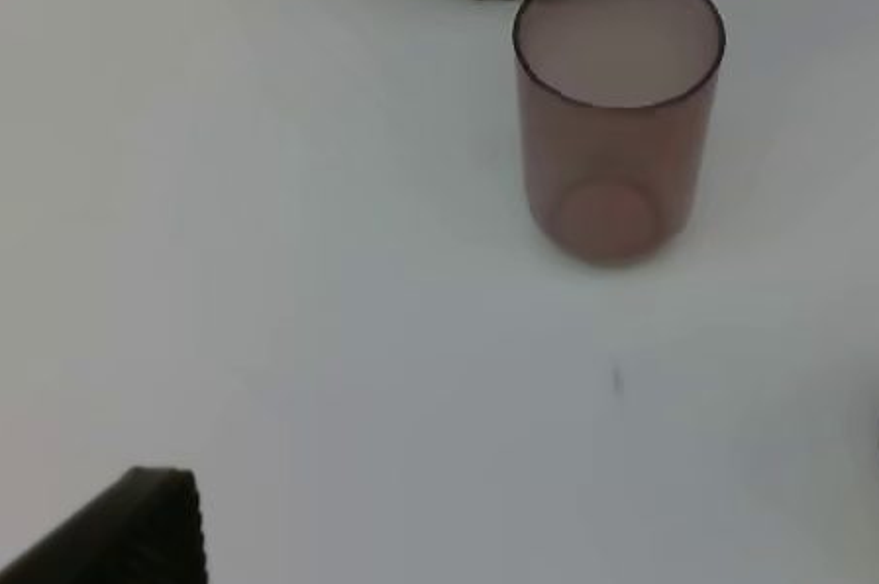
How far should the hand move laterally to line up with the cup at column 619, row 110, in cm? right: 2
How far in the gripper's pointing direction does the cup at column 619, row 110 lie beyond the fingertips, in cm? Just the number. 23
